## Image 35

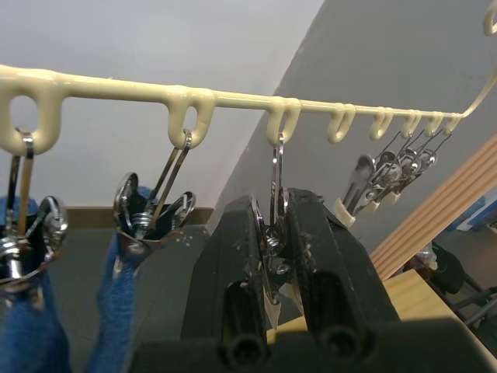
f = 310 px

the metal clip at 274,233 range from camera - 9.3 cm
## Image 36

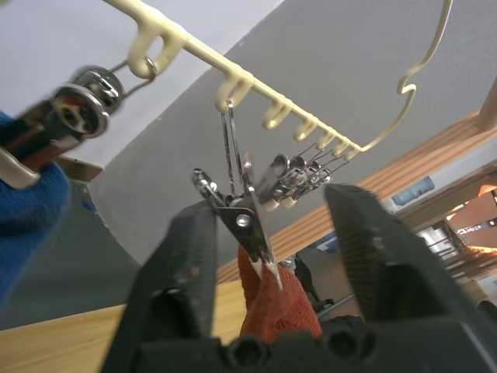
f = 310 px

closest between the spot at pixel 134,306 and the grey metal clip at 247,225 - The spot at pixel 134,306
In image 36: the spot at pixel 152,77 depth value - 11.1 cm
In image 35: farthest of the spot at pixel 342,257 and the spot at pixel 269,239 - The spot at pixel 269,239
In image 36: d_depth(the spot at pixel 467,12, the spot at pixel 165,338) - 47.9 cm
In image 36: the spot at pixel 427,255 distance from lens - 7.3 cm
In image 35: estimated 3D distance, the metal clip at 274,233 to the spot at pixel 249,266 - 2.7 cm
